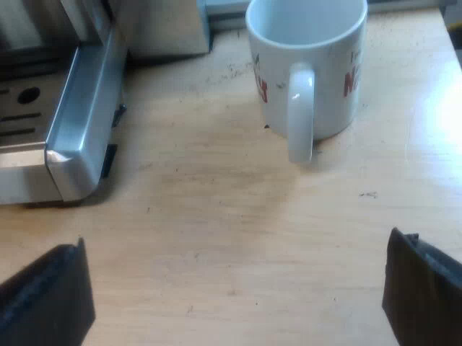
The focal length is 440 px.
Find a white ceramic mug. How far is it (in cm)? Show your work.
Location: (287, 63)
Endpoints: (256, 81), (359, 81)
Span in the image = 359 - 256 = 103 px
True span ≈ 7.4 cm
Depth = focal length · true span / span in the image = 440 · 7.4 / 103 = 31.6 cm
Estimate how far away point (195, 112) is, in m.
0.394
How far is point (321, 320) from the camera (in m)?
0.270
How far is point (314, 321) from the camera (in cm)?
27.0
